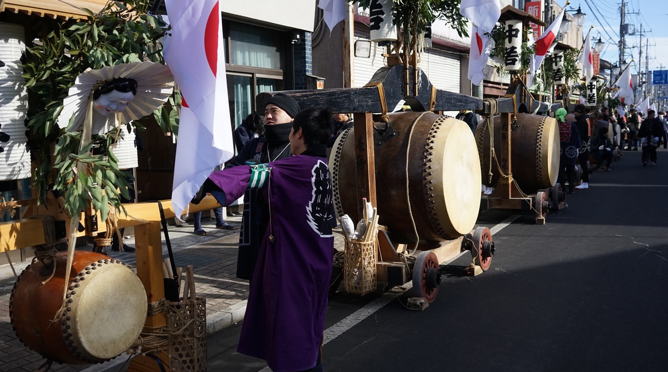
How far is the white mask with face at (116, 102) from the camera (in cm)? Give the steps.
Opposite edges: (93, 106), (134, 96)
True size ≈ 19.7 cm
Size in the image = √((134 - 93)² + (106 - 96)²) = 42 px
Focal length ≈ 620 px
Depth = focal length · true size / size in the image = 620 · 19.7 / 42 = 290.8 cm
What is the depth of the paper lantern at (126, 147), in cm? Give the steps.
Opposite edges: (121, 126), (127, 169)
True size ≈ 23.5 cm
Size in the image = √((127 - 121)² + (169 - 126)²) = 43 px
Depth = focal length · true size / size in the image = 620 · 23.5 / 43 = 338.8 cm
